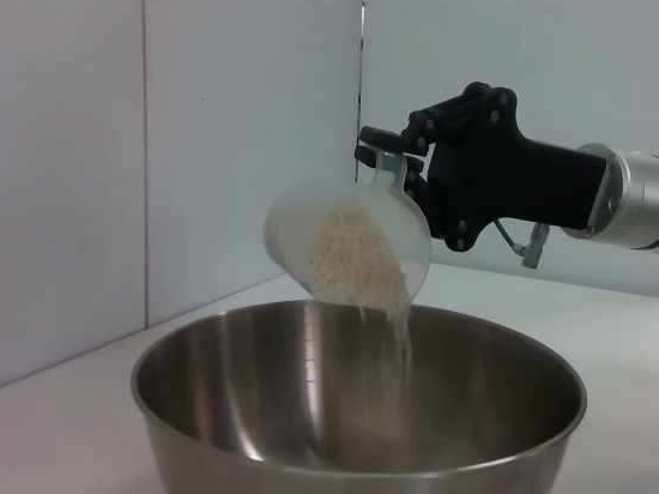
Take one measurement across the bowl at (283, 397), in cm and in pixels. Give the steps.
Real size: about 21.1 cm
Edge pixels: (134, 397), (585, 397)
Size in pixels = 585 - 134 = 451 px
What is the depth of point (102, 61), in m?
0.589
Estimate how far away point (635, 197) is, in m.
0.429
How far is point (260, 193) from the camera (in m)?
0.814
